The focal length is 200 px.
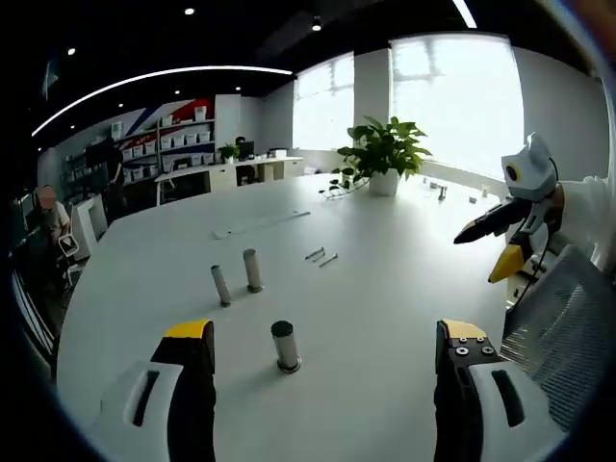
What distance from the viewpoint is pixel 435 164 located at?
2063mm

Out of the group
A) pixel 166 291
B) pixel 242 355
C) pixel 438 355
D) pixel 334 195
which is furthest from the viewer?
pixel 334 195

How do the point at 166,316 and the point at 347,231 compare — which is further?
the point at 347,231

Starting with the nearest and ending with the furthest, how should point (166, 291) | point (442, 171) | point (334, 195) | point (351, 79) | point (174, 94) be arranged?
point (166, 291) < point (334, 195) < point (442, 171) < point (351, 79) < point (174, 94)

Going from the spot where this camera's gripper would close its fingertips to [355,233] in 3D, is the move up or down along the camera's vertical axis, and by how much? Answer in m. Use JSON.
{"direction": "up", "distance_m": 0.063}

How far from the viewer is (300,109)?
12.486 feet

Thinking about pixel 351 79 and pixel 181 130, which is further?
pixel 181 130

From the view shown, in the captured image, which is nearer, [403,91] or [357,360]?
[357,360]

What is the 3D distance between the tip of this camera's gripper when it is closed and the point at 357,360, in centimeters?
11.5

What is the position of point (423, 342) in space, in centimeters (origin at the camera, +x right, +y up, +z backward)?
(12.7, -13.3, -20.6)

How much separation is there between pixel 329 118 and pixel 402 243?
3544 millimetres

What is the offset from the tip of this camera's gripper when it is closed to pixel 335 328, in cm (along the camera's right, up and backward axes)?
(1.4, -5.8, -12.0)

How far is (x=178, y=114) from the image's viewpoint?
3.594 meters

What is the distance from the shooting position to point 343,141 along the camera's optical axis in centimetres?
322.3

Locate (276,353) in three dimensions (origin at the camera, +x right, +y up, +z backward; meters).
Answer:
(-0.050, -0.133, -0.197)

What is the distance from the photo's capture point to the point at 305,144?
3.996 meters

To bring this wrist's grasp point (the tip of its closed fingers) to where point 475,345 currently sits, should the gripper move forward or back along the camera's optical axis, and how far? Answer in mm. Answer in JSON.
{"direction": "back", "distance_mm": 49}

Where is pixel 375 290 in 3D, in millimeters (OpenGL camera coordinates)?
(86, -86, -304)

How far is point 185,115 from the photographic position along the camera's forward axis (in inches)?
146.31

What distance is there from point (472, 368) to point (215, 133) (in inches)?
225.63

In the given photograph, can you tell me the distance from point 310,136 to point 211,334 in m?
4.251

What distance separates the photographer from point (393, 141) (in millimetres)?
764

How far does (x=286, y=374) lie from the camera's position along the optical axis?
0.173 meters

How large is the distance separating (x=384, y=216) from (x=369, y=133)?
0.402m

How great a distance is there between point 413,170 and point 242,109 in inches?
221.32

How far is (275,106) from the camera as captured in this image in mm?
4425

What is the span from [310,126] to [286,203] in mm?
3663
